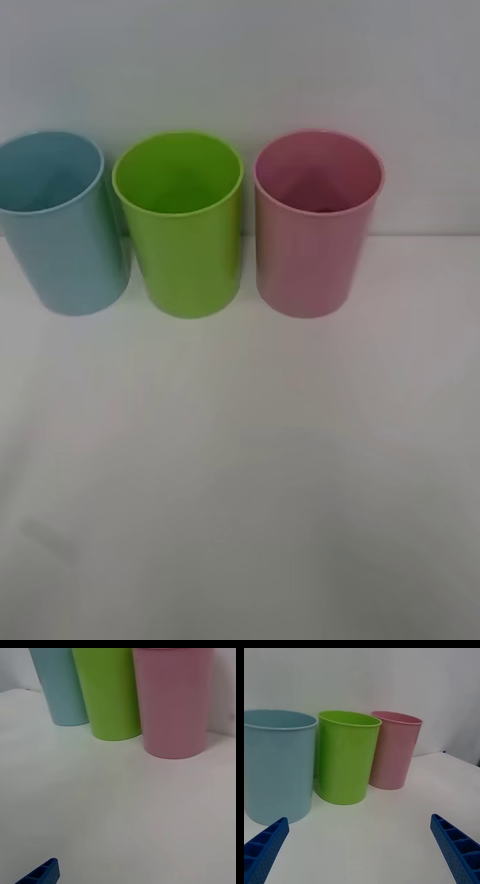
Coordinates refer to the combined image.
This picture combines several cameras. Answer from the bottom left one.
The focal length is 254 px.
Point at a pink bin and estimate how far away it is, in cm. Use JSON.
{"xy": [173, 693], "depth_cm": 46.1}
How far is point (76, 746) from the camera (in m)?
0.624
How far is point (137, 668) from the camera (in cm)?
47.5
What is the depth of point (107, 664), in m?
0.518
